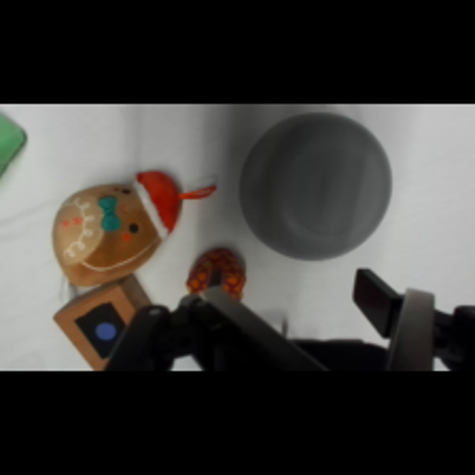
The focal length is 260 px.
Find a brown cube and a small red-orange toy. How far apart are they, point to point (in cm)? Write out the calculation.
Brown cube: at (92, 323), depth ≈ 29.5 cm
Small red-orange toy: at (230, 278), depth ≈ 28.0 cm
Gap in the image plane ≈ 16.8 cm
Depth gap = 29.5 − 28.0 = 1.5 cm
Distance = √(gap in the image plane² + depth gap²) = √(16.8² + 1.5²) = 16.9 cm
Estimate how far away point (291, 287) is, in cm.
34.1
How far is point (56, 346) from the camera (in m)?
0.34
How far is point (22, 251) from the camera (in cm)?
30.5
